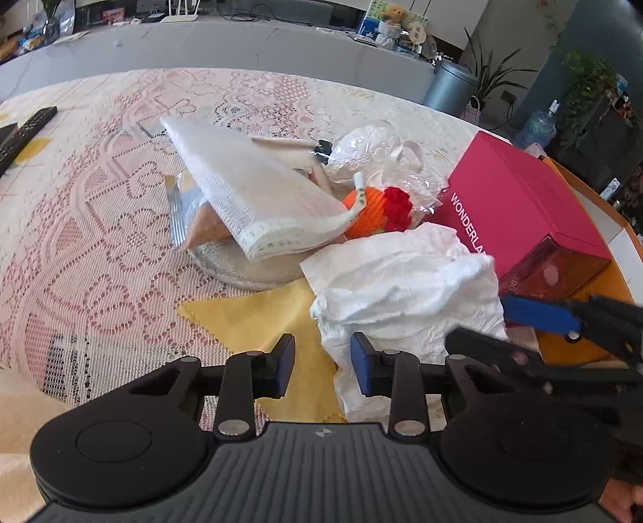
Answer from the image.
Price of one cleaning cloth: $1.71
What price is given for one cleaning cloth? $1.71
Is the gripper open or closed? The gripper is open.
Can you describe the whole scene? A cluttered table with a pink and white lace-patterned covering holds a pile of pouches, clear plastic, cloths and a red box. Black gripper parts fill the bottom of the view. Behind the table are a grey counter, a bin and some green plants.
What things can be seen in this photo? Red box, white crumpled cloth, yellow cloth, pouches, clear plastic, orange and red knitted item, black remote, bin, water bottle, plants
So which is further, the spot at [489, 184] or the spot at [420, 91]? It's the spot at [420, 91].
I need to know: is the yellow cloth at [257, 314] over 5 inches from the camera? yes
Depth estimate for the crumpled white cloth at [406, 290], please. 5.9 inches, roughly.
